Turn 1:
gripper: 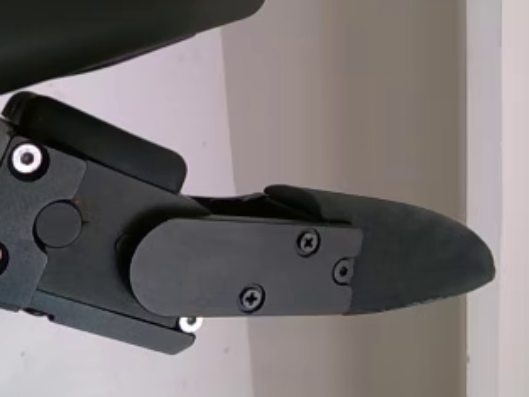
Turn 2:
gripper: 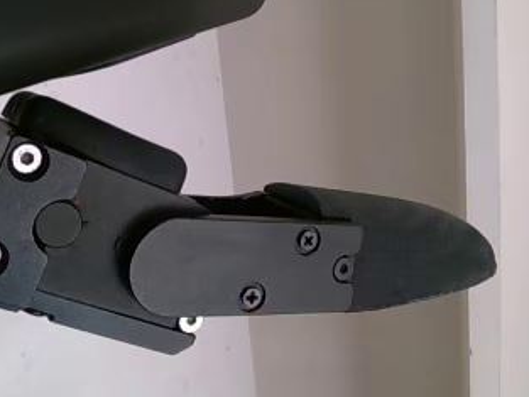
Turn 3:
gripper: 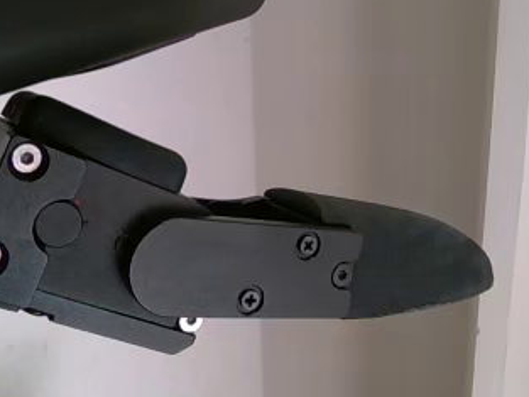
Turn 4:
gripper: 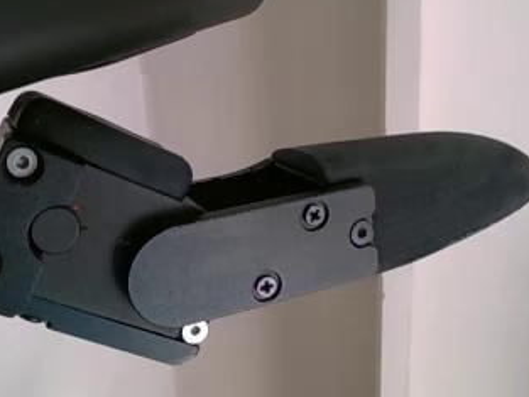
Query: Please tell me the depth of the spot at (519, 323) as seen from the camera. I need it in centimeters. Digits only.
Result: 53.6
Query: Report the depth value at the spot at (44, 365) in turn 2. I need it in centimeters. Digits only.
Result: 28.9
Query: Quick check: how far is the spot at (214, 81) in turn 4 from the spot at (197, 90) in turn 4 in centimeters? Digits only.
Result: 1.4
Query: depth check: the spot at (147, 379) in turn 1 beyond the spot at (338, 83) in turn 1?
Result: No
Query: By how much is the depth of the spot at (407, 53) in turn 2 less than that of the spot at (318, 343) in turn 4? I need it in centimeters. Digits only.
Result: 7.5
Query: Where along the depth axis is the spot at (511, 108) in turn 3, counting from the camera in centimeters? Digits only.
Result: 43.8
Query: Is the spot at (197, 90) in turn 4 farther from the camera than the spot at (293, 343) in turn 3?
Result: No
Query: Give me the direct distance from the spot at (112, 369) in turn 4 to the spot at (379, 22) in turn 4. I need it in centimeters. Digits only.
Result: 28.1
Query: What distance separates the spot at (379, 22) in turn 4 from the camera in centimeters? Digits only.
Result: 43.3
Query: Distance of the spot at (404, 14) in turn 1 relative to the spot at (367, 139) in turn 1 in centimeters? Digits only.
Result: 9.1
